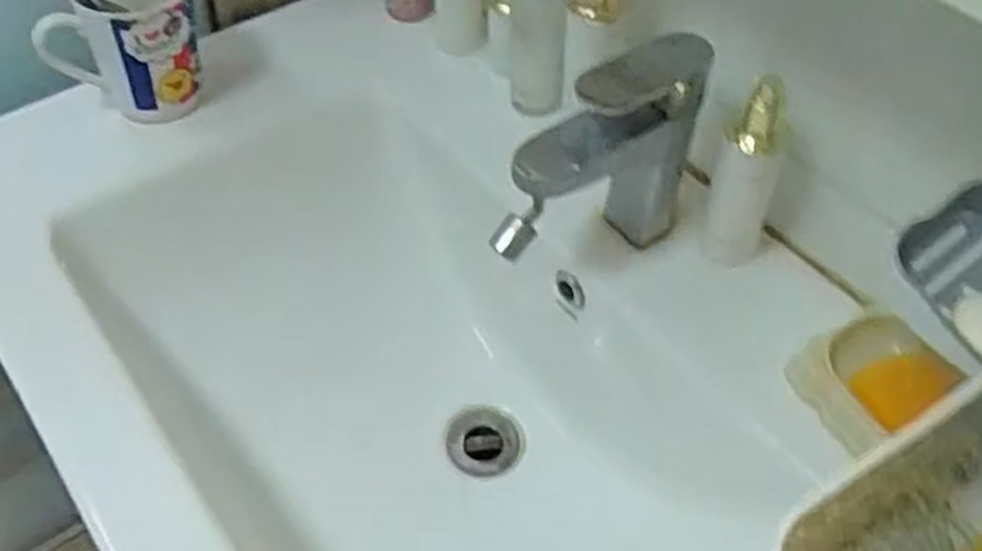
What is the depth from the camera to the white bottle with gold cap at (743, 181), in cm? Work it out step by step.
Edge pixels: (771, 74), (724, 265)
Actual size across the view ≈ 13.5 cm
Size in the image = √((771 - 724)² + (265 - 74)²) = 197 px
Focal length ≈ 940 px
Depth = focal length · actual size / size in the image = 940 · 13.5 / 197 = 64.4 cm
